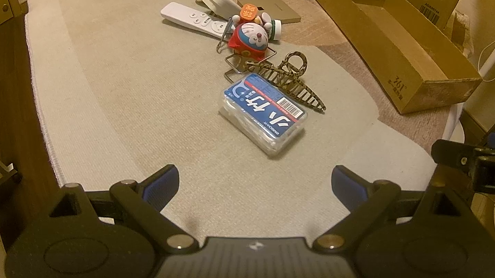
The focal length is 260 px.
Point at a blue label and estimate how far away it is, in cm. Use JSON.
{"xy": [263, 115], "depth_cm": 25.1}
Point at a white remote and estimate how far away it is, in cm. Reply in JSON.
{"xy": [194, 20], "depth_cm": 36.8}
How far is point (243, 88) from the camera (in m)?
0.271
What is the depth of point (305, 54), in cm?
38.1
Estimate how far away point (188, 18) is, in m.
0.370
